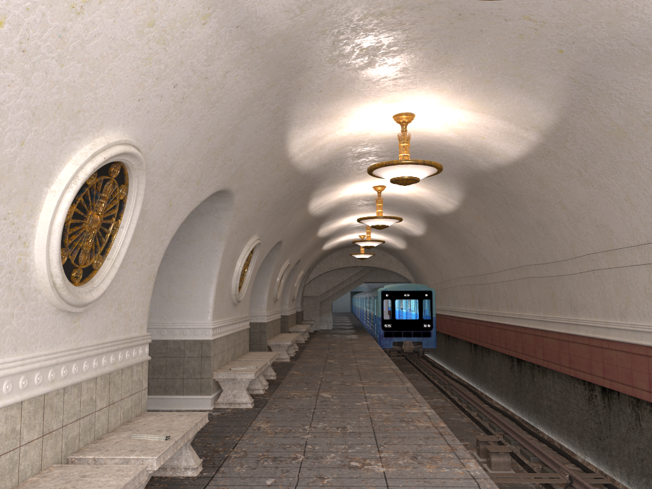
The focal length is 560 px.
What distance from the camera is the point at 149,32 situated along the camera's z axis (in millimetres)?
3303

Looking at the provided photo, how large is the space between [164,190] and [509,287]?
363 inches

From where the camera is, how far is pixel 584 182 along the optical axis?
23.4 ft

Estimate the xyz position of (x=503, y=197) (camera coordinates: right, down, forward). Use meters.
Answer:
(3.06, -0.81, 9.75)

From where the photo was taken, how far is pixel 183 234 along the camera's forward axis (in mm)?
7838

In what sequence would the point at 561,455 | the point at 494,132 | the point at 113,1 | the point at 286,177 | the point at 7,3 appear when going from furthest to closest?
the point at 561,455 > the point at 286,177 > the point at 494,132 > the point at 113,1 > the point at 7,3

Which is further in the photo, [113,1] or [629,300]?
[629,300]

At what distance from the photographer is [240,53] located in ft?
14.3

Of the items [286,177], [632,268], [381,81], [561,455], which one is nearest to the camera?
[381,81]

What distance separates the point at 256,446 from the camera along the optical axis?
5983 mm

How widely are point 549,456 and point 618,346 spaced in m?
2.07

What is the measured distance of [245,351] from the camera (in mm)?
10910

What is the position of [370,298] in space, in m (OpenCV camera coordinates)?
(2.07, 2.49, 26.10)

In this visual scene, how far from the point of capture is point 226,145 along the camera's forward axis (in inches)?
223

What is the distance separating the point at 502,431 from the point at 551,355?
6.32 feet

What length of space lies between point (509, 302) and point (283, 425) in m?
7.21

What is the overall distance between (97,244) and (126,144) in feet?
2.53

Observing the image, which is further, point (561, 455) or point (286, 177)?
point (561, 455)

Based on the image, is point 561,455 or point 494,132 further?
point 561,455

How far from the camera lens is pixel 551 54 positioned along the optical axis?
526cm

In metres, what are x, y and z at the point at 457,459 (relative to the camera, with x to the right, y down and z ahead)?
(1.27, 2.08, 5.46)

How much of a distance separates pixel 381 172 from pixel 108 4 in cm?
495

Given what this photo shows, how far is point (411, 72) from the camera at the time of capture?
6149 mm
